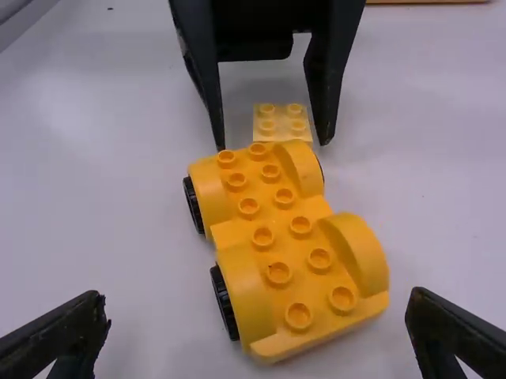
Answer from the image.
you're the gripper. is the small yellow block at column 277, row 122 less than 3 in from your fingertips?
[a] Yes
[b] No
b
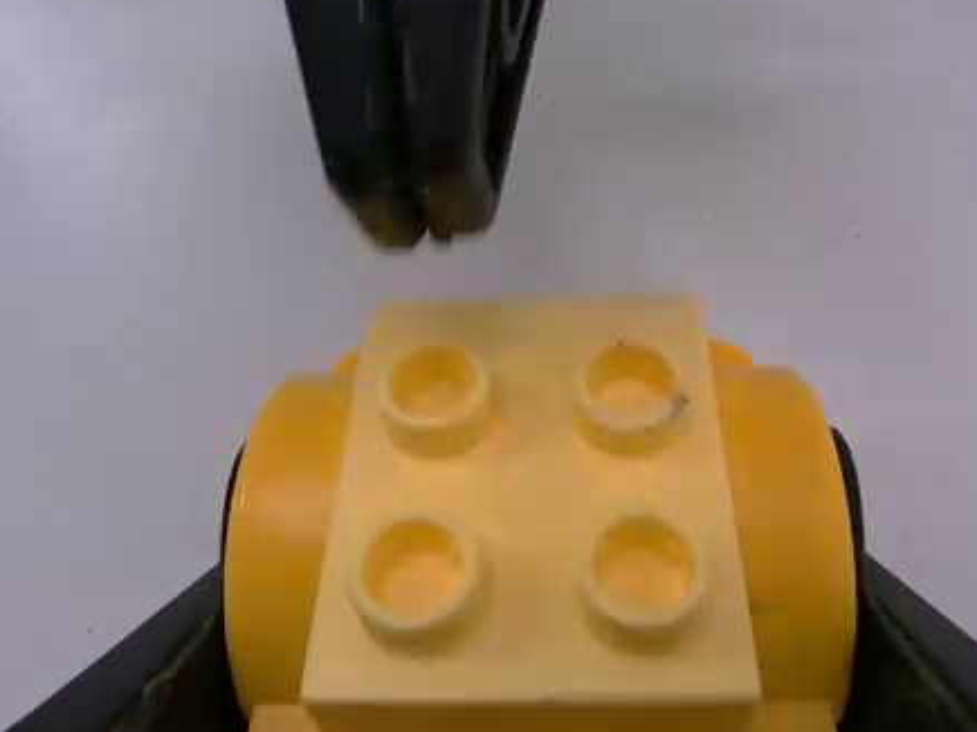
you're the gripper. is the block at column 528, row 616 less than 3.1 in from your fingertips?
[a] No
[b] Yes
b
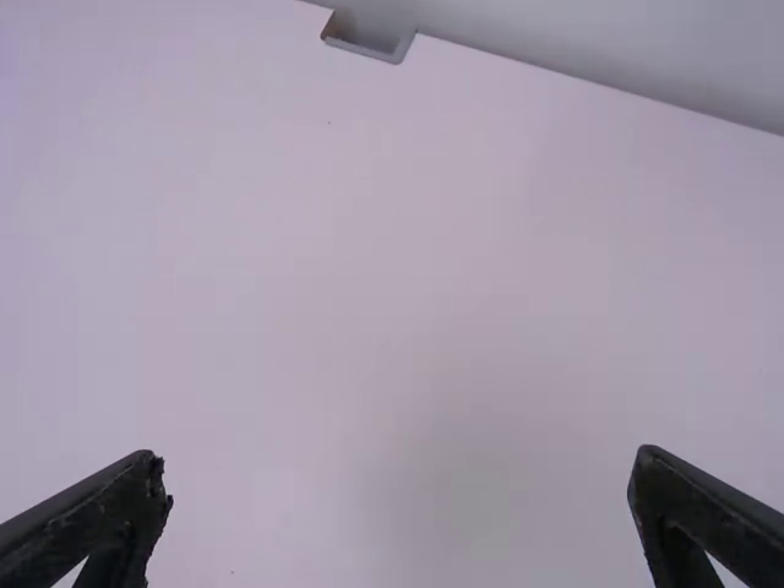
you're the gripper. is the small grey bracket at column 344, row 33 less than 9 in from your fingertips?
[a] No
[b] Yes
a
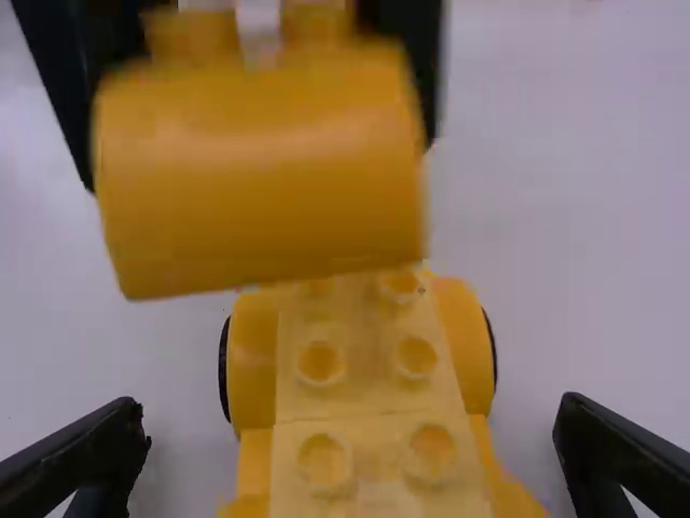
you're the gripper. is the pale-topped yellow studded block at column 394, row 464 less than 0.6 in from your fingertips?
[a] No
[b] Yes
a
